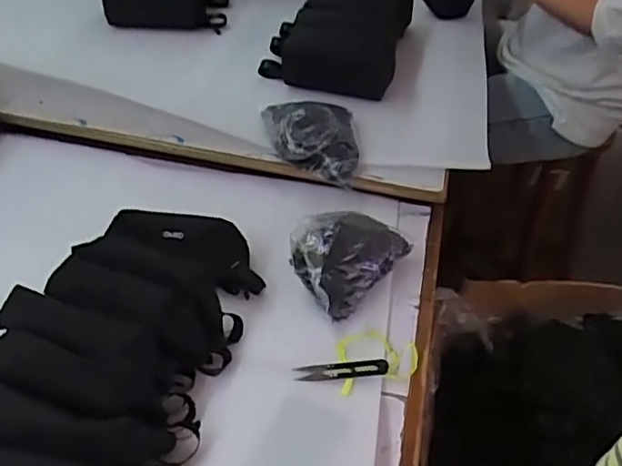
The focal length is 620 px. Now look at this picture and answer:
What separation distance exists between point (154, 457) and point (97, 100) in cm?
56.8

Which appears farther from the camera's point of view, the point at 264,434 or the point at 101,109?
the point at 101,109

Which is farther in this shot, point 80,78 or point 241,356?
point 80,78

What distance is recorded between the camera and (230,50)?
3.512ft

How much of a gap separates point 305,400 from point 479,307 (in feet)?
1.683

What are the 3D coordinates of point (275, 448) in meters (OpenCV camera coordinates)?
(-0.035, 0.213, 0.610)

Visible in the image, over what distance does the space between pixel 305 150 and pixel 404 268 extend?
0.209 m

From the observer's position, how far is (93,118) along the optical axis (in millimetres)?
962

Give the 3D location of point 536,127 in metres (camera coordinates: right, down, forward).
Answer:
(0.459, -0.214, 1.258)

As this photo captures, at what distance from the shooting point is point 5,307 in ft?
2.119

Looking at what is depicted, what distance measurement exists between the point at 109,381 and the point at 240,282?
21.3 cm

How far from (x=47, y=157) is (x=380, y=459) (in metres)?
0.657

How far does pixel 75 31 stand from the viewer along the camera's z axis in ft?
3.648

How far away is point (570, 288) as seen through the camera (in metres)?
1.060

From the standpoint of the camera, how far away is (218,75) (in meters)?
1.053

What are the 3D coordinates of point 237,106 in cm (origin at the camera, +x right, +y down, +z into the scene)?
(-12.2, -21.1, 103.1)

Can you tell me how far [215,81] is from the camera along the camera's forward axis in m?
1.056

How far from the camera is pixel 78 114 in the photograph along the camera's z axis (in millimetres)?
962

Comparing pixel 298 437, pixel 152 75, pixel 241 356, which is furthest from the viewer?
pixel 152 75

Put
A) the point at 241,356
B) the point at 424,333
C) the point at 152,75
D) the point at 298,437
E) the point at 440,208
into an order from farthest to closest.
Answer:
the point at 152,75, the point at 440,208, the point at 424,333, the point at 241,356, the point at 298,437

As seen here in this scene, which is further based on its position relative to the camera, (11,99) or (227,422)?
(11,99)

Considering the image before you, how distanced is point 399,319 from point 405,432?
0.153 metres

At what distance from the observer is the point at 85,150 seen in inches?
36.89
